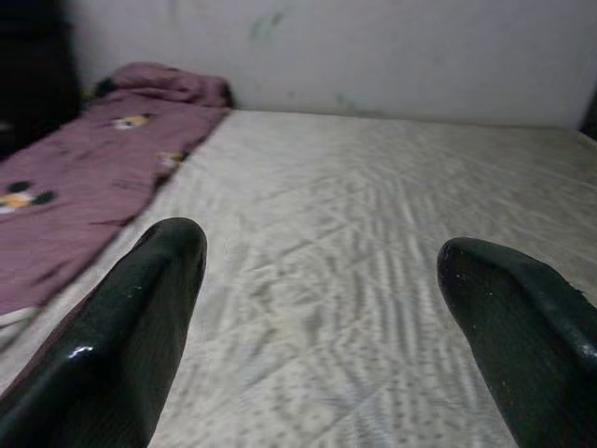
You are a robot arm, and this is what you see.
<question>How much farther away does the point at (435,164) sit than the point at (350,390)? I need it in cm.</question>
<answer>55.5 centimetres</answer>
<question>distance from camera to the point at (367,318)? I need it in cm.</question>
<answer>56.8 centimetres</answer>
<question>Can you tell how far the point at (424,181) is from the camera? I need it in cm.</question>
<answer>93.9 centimetres</answer>
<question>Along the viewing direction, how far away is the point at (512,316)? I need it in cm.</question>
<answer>7.1 centimetres</answer>
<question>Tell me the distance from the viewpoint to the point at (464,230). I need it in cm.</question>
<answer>77.1 centimetres</answer>
